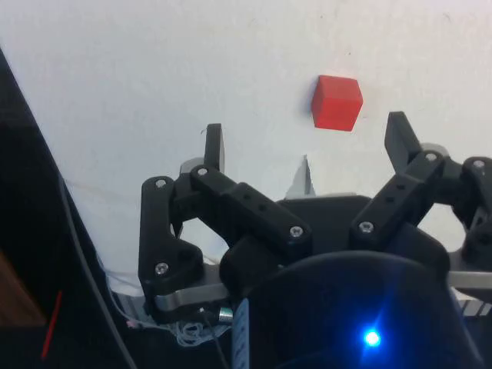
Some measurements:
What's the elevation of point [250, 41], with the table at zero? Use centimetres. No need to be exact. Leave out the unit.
0
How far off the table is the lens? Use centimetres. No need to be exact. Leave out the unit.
52
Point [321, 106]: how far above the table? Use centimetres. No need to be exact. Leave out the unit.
5
